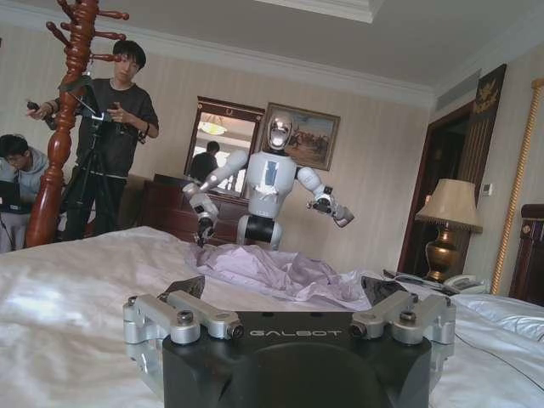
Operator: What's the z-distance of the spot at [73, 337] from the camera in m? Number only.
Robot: 0.54
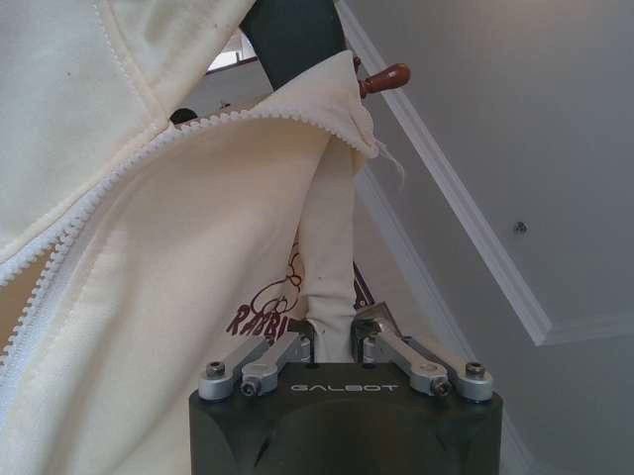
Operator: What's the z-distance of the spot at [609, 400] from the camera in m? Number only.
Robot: 2.20
